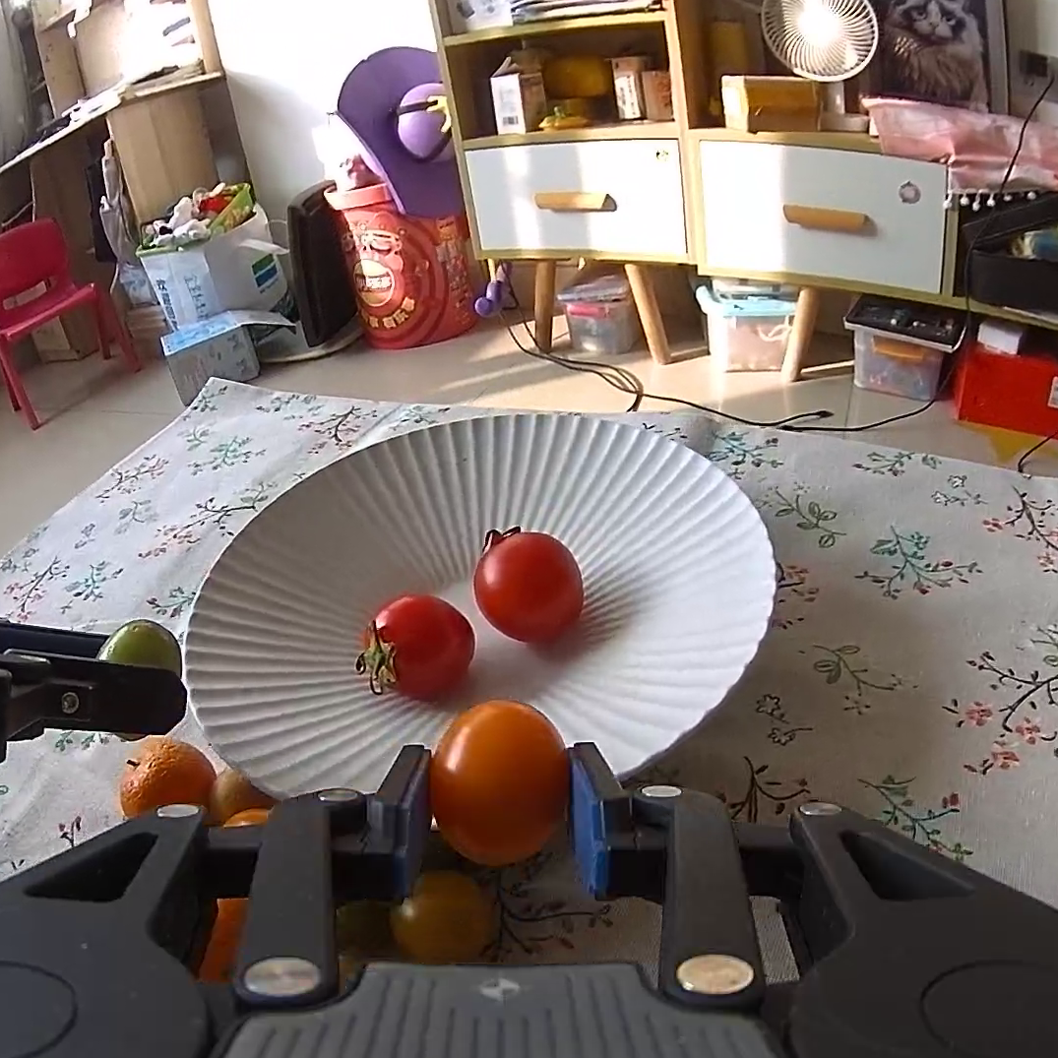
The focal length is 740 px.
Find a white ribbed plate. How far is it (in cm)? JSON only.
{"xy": [675, 556], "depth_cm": 26.2}
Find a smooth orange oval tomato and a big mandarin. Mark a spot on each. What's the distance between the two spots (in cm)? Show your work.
Smooth orange oval tomato: pixel (500, 765), depth: about 13.9 cm
Big mandarin: pixel (166, 774), depth: about 22.0 cm
Offset in the image plane: about 11.3 cm
Depth offset = 22.0 - 13.9 = 8.1 cm
Straight-line distance = sqrt(offset in the image plane^2 + depth offset^2) = sqrt(11.3^2 + 8.1^2) = 13.9 cm
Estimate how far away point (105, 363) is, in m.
1.806
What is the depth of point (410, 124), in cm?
107.5
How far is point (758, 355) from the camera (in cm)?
109.8
